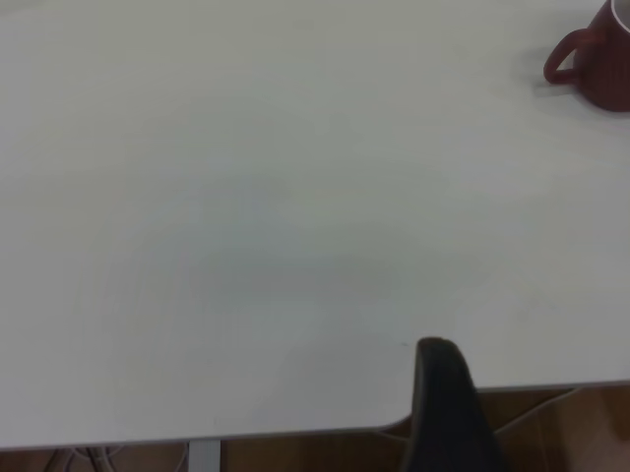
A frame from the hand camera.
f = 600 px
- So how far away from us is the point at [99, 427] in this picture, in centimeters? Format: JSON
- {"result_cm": 35.7}
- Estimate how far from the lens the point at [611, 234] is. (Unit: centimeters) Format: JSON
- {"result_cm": 41.1}
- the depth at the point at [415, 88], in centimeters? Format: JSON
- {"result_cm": 46.2}
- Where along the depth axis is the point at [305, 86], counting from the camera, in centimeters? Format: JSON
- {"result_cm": 46.2}
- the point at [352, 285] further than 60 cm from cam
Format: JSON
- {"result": false}
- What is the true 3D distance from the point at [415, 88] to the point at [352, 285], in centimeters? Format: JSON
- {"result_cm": 16.9}
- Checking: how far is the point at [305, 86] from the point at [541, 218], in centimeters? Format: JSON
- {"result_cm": 19.9}
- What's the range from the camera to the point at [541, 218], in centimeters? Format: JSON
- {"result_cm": 41.6}
